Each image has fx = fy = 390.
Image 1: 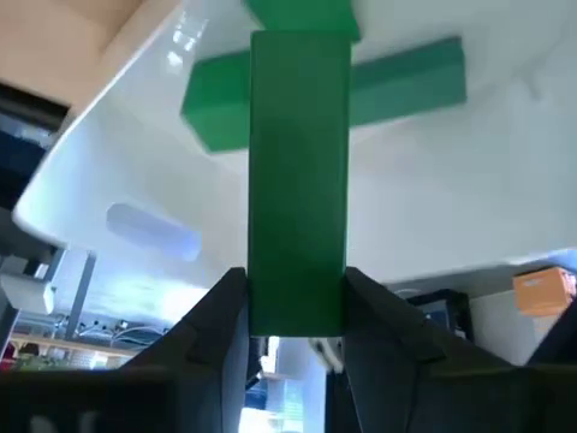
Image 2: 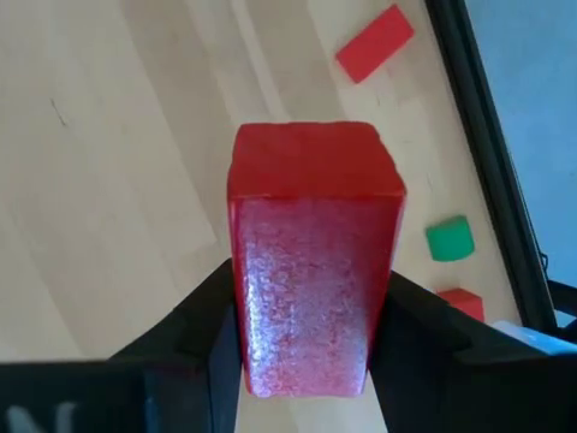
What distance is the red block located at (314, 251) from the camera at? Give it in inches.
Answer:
2.9 inches.
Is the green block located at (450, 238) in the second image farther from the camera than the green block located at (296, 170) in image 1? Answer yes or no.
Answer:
Yes.
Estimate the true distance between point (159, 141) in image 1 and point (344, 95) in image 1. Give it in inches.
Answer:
6.2 inches.
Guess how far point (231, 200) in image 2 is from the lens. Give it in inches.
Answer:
2.6 inches.
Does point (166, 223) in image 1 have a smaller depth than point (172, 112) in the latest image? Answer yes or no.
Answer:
Yes.
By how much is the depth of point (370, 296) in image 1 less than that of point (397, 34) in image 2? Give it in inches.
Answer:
9.5 inches.
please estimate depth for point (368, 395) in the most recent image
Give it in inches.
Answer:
14.8 inches.
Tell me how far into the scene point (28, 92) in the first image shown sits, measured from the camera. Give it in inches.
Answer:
8.0 inches.
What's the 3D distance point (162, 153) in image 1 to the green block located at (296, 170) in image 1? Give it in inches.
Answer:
6.0 inches.
